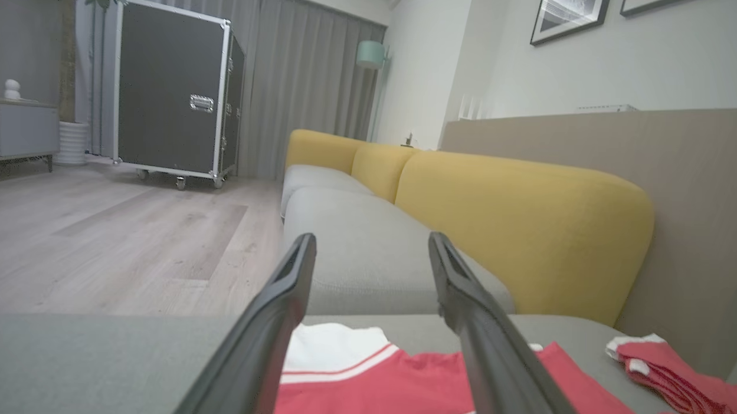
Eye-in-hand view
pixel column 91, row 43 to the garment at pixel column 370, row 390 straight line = 4.1 m
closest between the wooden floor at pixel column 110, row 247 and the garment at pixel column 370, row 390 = the garment
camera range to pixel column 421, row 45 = 2.5 m
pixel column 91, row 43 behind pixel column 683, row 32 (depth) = 1.8 m
